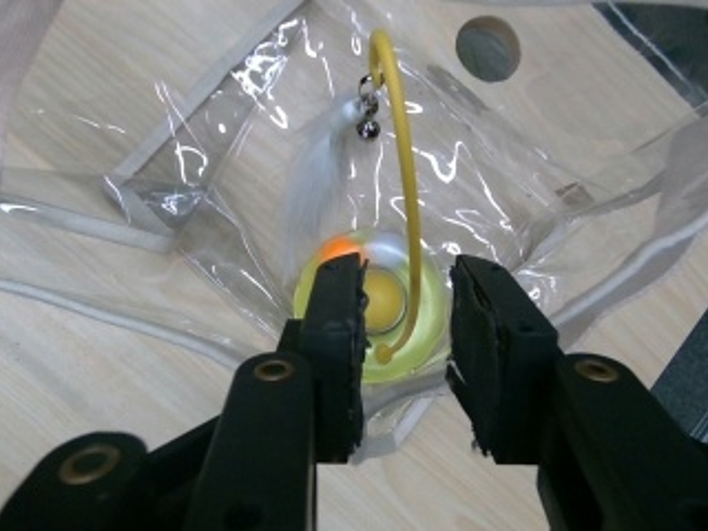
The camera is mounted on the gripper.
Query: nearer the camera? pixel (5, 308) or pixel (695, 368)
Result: pixel (5, 308)
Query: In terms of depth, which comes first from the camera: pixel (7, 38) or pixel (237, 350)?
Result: pixel (7, 38)
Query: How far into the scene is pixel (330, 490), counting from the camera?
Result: 30.6 cm
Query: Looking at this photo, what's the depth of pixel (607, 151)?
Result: 34.8 cm
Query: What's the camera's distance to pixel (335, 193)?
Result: 32.1 cm
